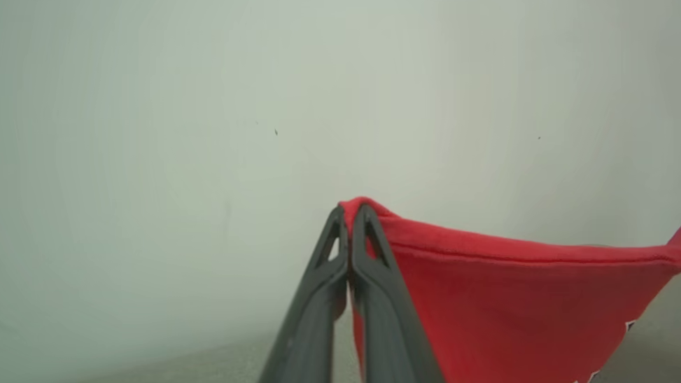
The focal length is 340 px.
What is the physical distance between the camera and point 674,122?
808 mm

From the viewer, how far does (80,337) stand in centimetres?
44.4

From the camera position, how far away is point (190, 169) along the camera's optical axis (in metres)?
0.46

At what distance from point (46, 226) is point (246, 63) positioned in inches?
12.98

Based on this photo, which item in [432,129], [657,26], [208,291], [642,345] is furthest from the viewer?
[657,26]

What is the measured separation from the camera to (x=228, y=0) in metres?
0.43

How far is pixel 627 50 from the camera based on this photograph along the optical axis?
2.294 feet

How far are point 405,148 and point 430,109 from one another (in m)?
0.08

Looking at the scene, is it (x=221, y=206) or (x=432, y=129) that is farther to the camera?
(x=432, y=129)

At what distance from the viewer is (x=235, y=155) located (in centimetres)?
47.9

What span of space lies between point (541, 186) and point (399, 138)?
369 mm

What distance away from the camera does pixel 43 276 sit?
421mm

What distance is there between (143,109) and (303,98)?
0.679 ft

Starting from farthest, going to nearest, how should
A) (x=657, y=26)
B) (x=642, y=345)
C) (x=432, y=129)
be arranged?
(x=657, y=26) → (x=432, y=129) → (x=642, y=345)

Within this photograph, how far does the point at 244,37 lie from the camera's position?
0.45 meters

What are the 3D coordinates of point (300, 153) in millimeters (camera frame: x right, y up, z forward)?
(-60, 56, 511)

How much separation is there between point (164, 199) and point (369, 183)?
1.004 feet

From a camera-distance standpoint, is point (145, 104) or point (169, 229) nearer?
point (145, 104)

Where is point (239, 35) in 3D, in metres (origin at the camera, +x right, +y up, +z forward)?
(-0.132, 0.203, 0.446)

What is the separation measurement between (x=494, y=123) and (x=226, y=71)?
470 millimetres

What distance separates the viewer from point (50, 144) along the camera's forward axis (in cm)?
39.8

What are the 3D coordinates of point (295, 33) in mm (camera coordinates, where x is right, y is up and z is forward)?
(-63, 215, 470)
